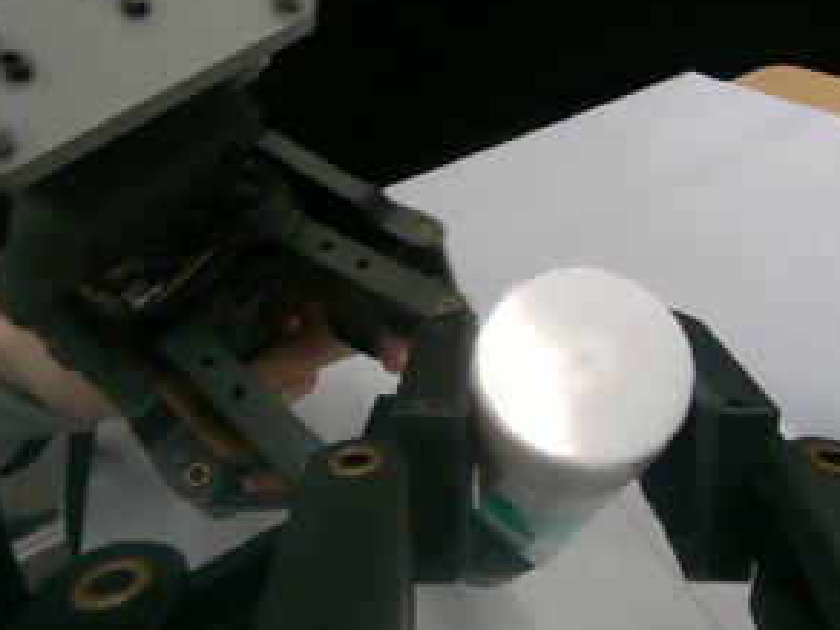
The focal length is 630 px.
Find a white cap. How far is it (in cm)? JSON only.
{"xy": [582, 375], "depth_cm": 7.8}
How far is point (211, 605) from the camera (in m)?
0.062
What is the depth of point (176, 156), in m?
0.128
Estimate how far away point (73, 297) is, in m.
0.136
